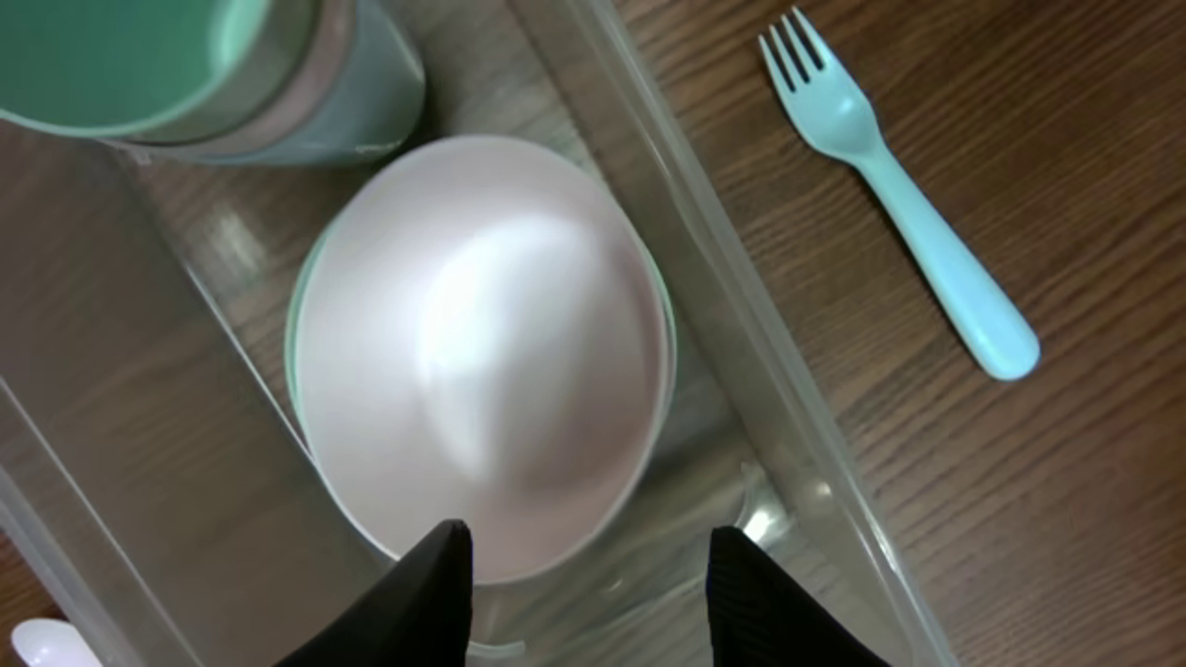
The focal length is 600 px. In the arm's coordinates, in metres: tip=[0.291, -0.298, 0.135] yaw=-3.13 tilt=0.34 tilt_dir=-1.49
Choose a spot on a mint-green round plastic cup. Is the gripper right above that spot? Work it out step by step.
Mint-green round plastic cup: at (125, 67)
Spot straight below the gripper: (601, 390)
Offset right in the picture: about -0.086 m
Offset up in the picture: about 0.080 m
Picture right, in the arm's axes = (cos(yaw), sin(yaw)) = (cos(-3.13), sin(-3.13)) = (-1.000, -0.012)
Picture up, in the arm's axes = (-sin(yaw), cos(yaw)) = (0.012, -1.000)
Move = offset right * picture right + offset up * picture up = -0.086 * (-1.000, -0.012) + 0.080 * (0.012, -1.000) = (0.087, -0.079) m
Target = tip + move = (0.291, -0.298) + (0.087, -0.079) = (0.378, -0.377) m
Distance to move = sqrt(0.087^2 + (-0.079)^2) = 0.118 m
Lined up (within 0.02 m)? 0.118 >= 0.02, so no
